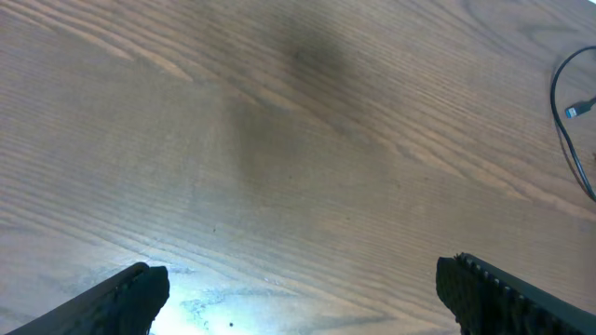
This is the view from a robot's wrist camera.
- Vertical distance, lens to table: 319 millimetres.
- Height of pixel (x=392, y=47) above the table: 0 millimetres.
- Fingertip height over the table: 222 millimetres.
